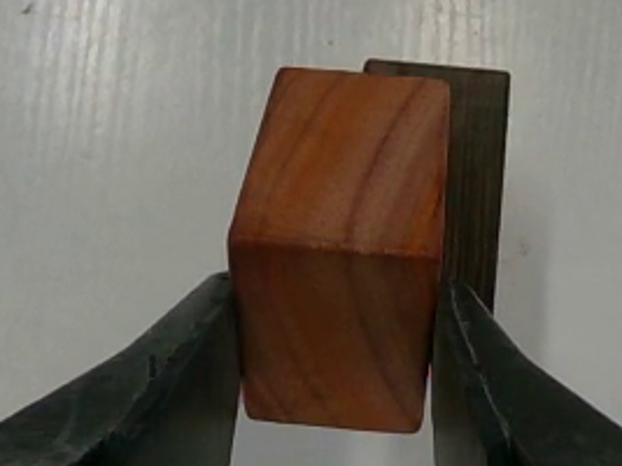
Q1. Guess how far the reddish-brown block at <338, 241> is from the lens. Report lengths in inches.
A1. 4.9 in

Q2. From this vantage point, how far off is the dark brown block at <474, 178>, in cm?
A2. 18.0 cm

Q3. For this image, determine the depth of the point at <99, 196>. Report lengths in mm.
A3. 272 mm

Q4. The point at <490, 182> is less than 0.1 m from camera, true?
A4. no

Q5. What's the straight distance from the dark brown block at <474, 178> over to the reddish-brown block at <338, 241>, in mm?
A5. 64 mm

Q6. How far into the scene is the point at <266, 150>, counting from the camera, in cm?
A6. 13.8 cm

